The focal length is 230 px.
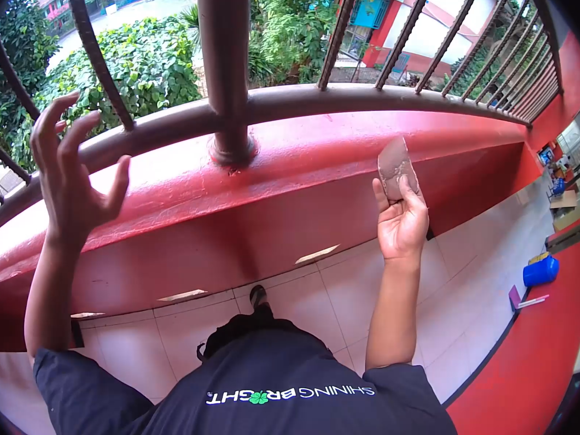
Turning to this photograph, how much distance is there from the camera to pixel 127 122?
180 mm

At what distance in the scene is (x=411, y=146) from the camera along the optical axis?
0.379 meters

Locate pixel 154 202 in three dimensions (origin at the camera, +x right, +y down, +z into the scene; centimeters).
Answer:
(-18.0, -1.9, 25.8)

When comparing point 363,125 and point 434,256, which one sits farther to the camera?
point 434,256

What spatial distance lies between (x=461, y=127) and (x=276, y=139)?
0.558 metres

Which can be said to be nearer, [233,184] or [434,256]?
[233,184]

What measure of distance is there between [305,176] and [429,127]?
0.361 metres

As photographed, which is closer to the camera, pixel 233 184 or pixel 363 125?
pixel 233 184

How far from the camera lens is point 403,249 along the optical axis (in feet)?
0.911

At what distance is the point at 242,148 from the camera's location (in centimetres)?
28.0

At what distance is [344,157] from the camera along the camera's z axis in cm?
33.2

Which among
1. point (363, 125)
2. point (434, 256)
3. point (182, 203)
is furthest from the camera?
point (434, 256)

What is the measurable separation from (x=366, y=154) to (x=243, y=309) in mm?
1274

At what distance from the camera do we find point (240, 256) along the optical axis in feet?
4.097

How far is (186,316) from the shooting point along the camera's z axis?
4.112ft

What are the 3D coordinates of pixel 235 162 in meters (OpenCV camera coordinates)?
(-0.073, -0.073, 0.288)

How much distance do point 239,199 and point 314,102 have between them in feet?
0.517

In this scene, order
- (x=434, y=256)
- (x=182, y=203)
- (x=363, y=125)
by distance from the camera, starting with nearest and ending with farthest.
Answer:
(x=182, y=203), (x=363, y=125), (x=434, y=256)

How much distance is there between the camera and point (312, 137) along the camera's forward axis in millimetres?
337

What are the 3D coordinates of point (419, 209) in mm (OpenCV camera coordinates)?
(173, -10, 265)

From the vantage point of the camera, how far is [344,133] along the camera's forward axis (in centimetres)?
35.0

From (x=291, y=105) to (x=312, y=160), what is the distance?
9.4 centimetres

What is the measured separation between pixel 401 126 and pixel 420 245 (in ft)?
0.871
